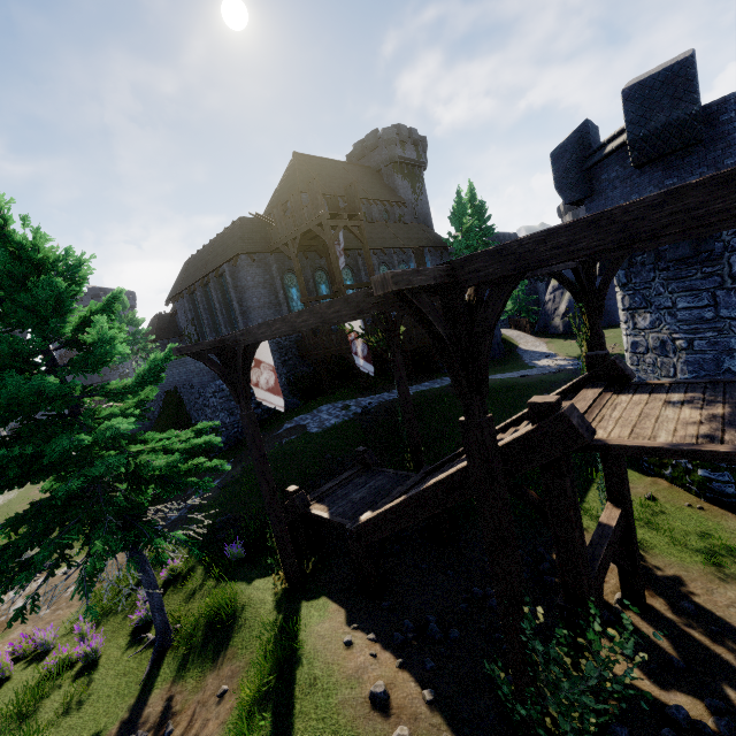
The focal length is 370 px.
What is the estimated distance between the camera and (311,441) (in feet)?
57.2

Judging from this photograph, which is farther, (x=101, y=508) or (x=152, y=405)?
(x=152, y=405)

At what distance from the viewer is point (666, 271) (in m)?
10.4

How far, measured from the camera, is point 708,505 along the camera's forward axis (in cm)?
1072

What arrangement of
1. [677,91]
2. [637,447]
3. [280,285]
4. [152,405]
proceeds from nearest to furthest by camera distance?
[637,447] < [677,91] < [280,285] < [152,405]

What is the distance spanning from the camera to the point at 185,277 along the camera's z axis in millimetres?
33500

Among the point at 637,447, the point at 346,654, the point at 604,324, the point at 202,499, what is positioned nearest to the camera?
the point at 637,447

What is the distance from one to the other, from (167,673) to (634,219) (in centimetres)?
1180

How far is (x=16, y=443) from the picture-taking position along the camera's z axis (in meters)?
6.79

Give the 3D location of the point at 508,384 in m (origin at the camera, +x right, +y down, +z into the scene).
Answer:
(9.75, 1.15, 25.47)

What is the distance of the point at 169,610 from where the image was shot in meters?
10.4

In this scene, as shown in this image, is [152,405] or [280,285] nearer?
[280,285]

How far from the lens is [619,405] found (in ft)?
19.9

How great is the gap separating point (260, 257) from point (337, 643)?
2458 centimetres

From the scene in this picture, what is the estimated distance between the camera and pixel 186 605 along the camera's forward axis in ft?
33.8

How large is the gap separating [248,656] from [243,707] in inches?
41.4

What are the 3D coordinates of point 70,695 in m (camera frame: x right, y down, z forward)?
(-6.53, 7.18, 8.08)

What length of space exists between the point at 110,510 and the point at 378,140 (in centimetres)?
4661

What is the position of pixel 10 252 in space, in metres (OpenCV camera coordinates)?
(-6.96, -2.25, 7.17)

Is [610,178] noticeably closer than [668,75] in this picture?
No

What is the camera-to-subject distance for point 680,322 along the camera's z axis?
10.3 m

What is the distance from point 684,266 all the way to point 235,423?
2119cm

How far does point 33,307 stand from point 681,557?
50.7ft
